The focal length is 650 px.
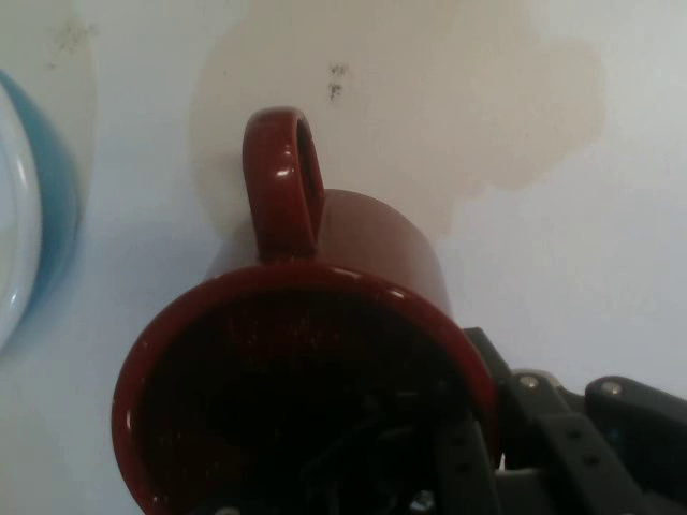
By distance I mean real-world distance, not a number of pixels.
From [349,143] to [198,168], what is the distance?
6.6 cm

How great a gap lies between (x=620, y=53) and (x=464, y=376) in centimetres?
17.1

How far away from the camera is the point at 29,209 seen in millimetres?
247

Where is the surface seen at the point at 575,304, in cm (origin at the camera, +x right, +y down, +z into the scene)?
(9.4, 1.9, 26.6)

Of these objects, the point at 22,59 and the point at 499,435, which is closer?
the point at 499,435

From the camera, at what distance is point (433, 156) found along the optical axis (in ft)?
0.86

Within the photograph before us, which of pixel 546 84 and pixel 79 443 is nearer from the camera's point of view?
pixel 546 84

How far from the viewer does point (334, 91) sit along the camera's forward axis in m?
0.27

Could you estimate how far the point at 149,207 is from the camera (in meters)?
0.28

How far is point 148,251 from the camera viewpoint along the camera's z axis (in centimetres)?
28.6

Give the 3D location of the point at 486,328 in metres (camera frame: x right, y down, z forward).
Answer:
(0.059, 0.030, 0.271)

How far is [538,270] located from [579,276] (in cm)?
1.6

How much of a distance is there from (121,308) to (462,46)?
18.4 centimetres

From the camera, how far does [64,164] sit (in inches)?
11.20

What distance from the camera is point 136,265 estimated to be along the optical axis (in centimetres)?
28.8

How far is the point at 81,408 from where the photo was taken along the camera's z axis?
30.3cm

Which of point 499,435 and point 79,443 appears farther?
point 79,443

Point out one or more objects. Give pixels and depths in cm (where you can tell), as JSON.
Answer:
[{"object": "red mug", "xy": [311, 355]}, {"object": "blue bowl", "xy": [38, 235], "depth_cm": 25.3}]
